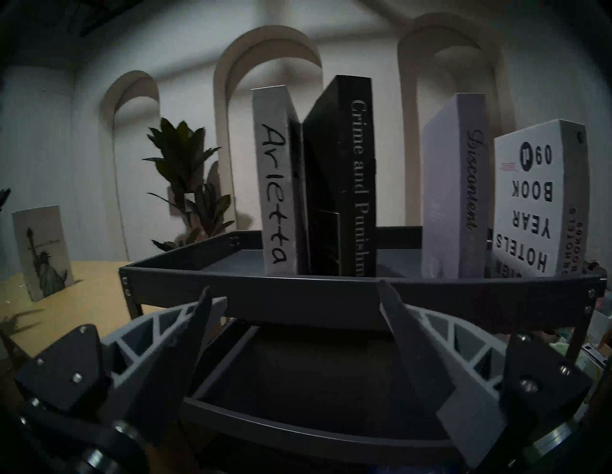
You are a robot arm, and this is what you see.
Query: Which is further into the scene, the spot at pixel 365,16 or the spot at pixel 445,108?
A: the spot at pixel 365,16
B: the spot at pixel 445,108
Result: A
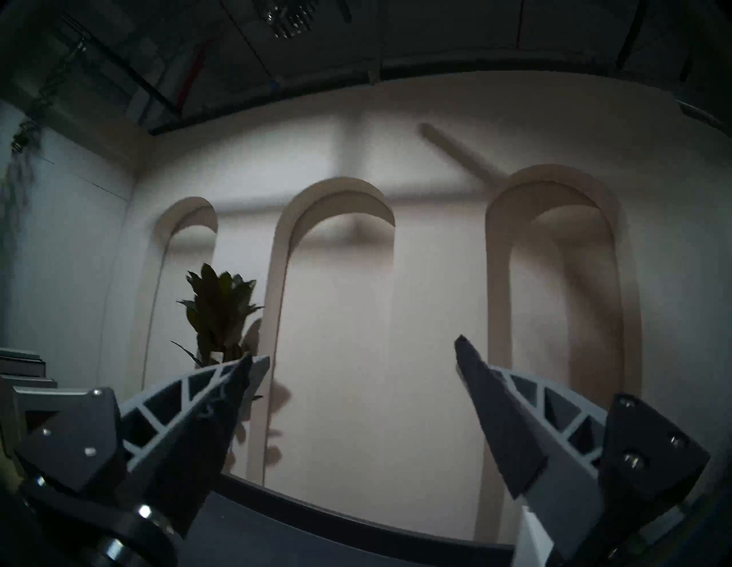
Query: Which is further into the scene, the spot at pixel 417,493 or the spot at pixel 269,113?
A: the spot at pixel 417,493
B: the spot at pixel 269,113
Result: B
